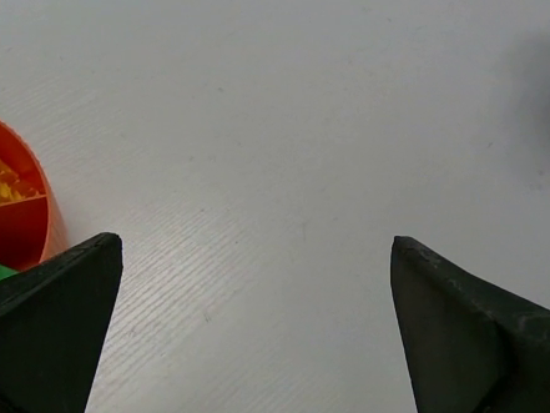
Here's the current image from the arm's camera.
In this image, the depth of pixel [382, 102] is roughly 44.1 centimeters.
From the viewpoint of this photo, pixel [339, 202] is 39.1 centimeters away.
Of pixel [484, 255] and pixel [384, 393], the more distant from the viewpoint is pixel [484, 255].
The vector from pixel [484, 255] to pixel [538, 392] has a length of 36.1 centimeters.
Pixel [538, 392] has a depth from the camera of 6.7 centimeters.
Checking pixel [72, 129] against pixel [117, 369], the one with less depth is pixel [117, 369].
Pixel [382, 102] and pixel [72, 129] are 26.3 centimeters apart.
